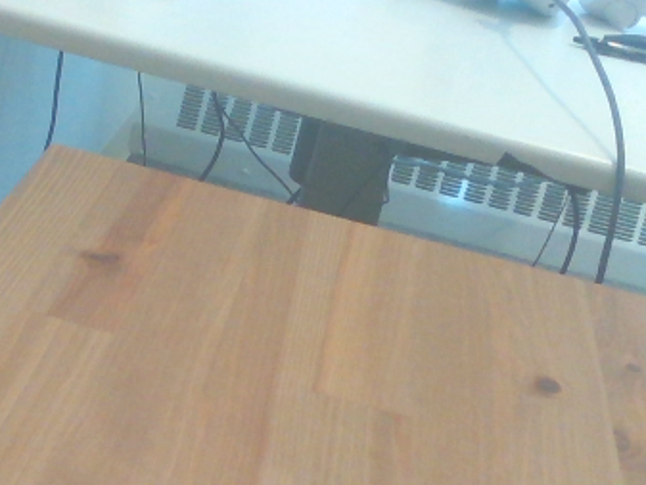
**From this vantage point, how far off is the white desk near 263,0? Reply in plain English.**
Close to 108.5 centimetres.

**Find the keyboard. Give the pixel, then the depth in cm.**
I don't see the keyboard anywhere in the frame.

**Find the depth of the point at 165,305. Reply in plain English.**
56.3 centimetres or so.

